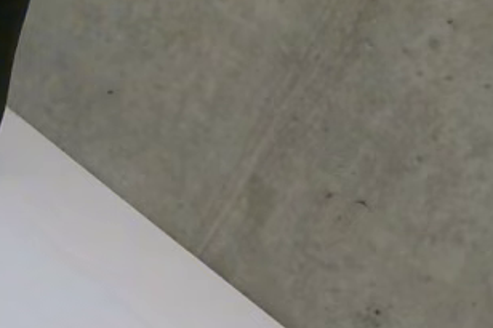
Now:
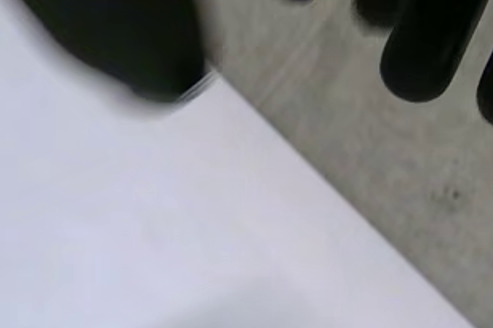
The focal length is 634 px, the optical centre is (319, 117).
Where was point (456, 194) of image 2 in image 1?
[377, 311]
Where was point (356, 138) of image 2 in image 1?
[288, 273]
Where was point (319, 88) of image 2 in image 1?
[251, 234]
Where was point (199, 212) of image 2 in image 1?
out of view
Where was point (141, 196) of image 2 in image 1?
out of view
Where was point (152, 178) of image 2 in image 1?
out of view
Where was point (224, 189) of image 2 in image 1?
out of view
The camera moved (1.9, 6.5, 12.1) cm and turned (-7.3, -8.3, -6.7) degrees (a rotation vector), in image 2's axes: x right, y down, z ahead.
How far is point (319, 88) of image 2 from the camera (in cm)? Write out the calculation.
Same point in image 1: (251, 234)
Lens distortion: small
Corrected for the turn = (251, 234) rotated by (7.3, 8.3, 6.7) degrees = (335, 148)
Disparity in y = 148 - 88 = 60 px
Pixels from centre = 148 - 117 = 31 px
Depth = (focal length * move down - pixels from centre * move ahead) / disparity = (634 * 6.5 - 31 * 12.1) / 60 = (4121 - 375.1) / 60 = 3745.9 / 60 = 62.4 cm
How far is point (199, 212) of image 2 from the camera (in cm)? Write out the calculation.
Same point in image 1: out of view, so can't triangulate
Depth by eye ≈ 43.0 cm
